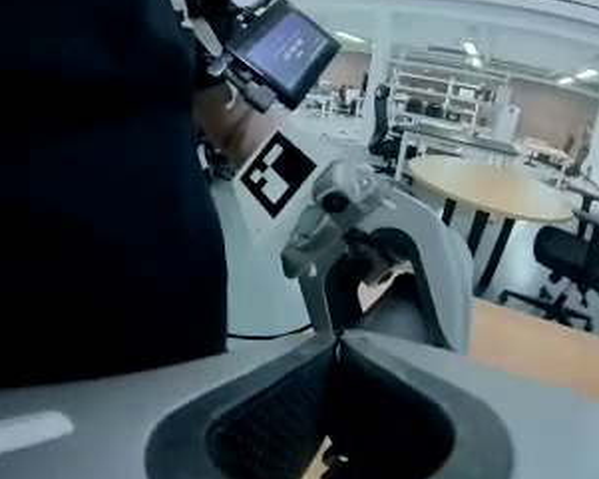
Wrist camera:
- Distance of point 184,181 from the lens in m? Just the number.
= 0.24
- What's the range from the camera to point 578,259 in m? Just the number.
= 1.13
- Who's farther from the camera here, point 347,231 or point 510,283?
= point 510,283
